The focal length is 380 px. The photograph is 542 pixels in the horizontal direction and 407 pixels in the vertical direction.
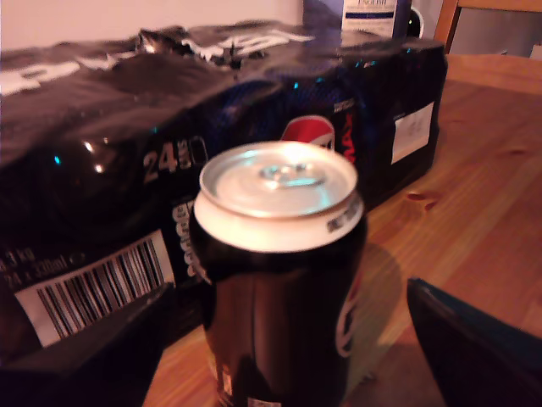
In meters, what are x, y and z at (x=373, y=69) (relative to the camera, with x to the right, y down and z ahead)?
(0.067, -0.096, 0.266)

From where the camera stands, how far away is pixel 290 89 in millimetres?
221

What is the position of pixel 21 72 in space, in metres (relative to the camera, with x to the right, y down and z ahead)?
(-0.160, -0.085, 0.241)

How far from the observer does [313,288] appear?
12.0 cm

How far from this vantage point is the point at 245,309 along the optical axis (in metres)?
0.13

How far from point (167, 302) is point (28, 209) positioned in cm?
6.2

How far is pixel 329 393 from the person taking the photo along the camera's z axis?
16.0cm

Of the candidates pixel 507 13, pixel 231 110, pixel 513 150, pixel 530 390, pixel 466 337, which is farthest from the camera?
pixel 507 13

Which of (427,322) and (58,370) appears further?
(427,322)

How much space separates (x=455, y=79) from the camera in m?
0.75

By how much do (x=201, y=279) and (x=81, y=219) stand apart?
0.06m

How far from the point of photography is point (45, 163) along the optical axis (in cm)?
14.0

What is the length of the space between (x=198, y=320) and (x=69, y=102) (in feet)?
0.43

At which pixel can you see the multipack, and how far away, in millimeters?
(102, 153), 152 millimeters

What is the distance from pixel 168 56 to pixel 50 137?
0.374ft

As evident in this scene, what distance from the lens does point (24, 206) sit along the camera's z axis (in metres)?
0.14

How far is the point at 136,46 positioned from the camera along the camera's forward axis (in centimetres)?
33.2

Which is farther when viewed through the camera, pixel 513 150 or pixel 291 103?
pixel 513 150
